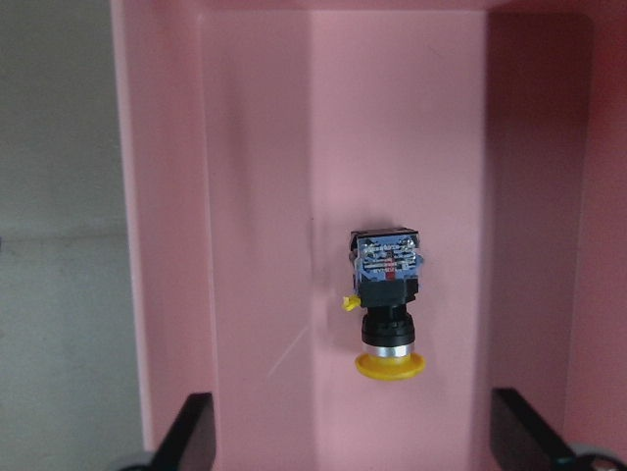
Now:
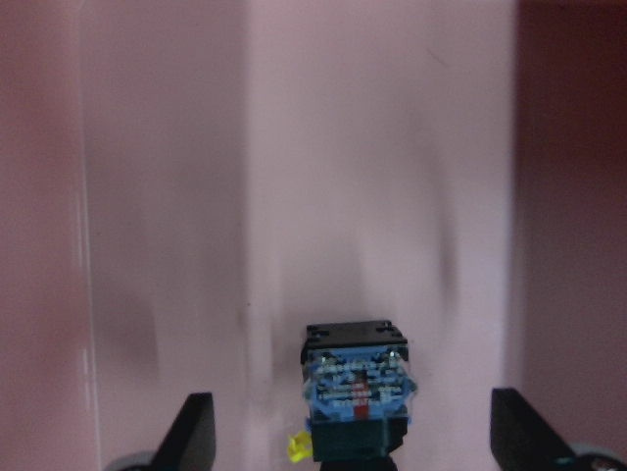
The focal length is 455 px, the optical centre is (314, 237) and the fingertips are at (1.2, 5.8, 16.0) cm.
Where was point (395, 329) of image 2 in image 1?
[409, 229]
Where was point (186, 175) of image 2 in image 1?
[270, 130]
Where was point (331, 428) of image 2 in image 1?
[372, 286]
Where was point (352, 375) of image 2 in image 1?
[385, 253]
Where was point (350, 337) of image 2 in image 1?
[381, 232]
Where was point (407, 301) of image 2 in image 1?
[415, 215]
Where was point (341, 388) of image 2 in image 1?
[378, 261]
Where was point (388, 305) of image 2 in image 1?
[403, 219]
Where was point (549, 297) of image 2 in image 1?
[511, 210]
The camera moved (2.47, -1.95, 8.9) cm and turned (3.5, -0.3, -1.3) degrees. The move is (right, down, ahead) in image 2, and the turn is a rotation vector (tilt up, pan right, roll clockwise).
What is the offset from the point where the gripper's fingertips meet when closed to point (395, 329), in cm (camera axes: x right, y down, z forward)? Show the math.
Same point in image 1: (409, 229)
Lens distortion: small
Corrected for the turn = (409, 229) rotated by (-3.5, 0.3, 1.3) degrees = (411, 259)
Shift in y = 259 − 329 = -70 px
Pixels from centre = 259 − 237 = 22 px
Depth = (focal length × move down − pixels from centre × move ahead) / shift = (455 × (-1.95) − 22 × 8.9) / (-70) = (-887.25 − 195.8) / (-70) = -1083.05 / (-70) = 15.5 cm
Right of the camera = (x − centre x) × depth / focal length = (395 − 314) × 15.5 / 455 = 2.8 cm
Down from the camera = (y − centre y) × depth / focal length = (329 − 237) × 15.5 / 455 = 3.1 cm
From the fingertips = (right, down, depth) − fingertips = (2.8, 3.1, 15.5) − (1.2, 5.8, 16.0) = (1.6, -2.7, -0.5) cm
Between the fingers? no
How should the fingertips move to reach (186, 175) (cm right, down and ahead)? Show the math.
Same point in image 1: (270, 130)
Lens distortion: small
Corrected for the turn = (270, 130) rotated by (-3.5, 0.3, 1.3) degrees = (275, 158)
Shift in x = 275 − 186 = 89 px
Pixels from centre = 275 − 314 = -39 px
Depth = (focal length × move right − pixels from centre × move ahead) / shift = (455 × 2.47 − (-39) × 8.9) / 89 = (1123.85 − (-347.1)) / 89 = 1470.95 / 89 = 16.5 cm
Right of the camera = (x − centre x) × depth / focal length = (186 − 314) × 16.5 / 455 = -4.6 cm
Down from the camera = (y − centre y) × depth / focal length = (175 − 237) × 16.5 / 455 = -2.2 cm
From the fingertips = (right, down, depth) − fingertips = (-4.6, -2.2, 16.5) − (1.2, 5.8, 16.0) = (-5.8, -8.0, 0.5) cm
Between the fingers? no
